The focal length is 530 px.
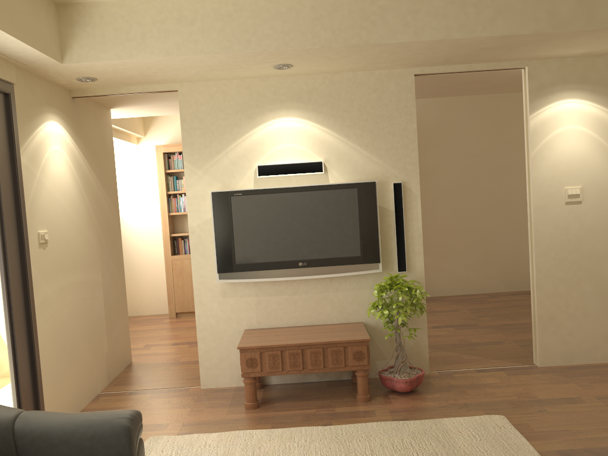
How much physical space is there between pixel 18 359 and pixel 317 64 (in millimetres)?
2948

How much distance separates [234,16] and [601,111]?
311 centimetres

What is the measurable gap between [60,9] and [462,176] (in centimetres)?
574

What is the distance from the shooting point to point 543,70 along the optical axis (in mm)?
4382

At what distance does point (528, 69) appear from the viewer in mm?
4383

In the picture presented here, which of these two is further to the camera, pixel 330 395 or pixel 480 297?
pixel 480 297

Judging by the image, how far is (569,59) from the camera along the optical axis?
14.4 feet

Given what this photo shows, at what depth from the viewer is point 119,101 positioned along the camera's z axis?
4958 millimetres

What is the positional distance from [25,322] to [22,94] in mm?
1553

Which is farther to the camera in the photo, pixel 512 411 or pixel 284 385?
pixel 284 385

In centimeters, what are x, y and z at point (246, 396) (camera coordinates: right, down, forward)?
(-44, 129, 403)

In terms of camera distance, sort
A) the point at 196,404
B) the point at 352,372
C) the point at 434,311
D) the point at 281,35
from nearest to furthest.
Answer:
the point at 281,35 → the point at 196,404 → the point at 352,372 → the point at 434,311

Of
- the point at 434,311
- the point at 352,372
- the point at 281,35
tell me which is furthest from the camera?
the point at 434,311

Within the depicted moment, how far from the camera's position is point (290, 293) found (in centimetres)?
449

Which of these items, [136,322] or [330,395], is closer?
[330,395]

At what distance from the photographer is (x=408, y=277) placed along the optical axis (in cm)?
448

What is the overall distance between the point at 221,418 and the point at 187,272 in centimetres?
379

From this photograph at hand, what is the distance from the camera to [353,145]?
4.41 meters

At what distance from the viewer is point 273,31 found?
11.8ft

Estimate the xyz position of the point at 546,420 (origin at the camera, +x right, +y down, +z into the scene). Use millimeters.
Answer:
(1621, 1284, 3519)

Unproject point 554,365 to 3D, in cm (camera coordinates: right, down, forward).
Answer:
(215, 118, 453)

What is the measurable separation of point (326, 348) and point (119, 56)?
2557mm

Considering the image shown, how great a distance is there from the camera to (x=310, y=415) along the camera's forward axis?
3833 millimetres
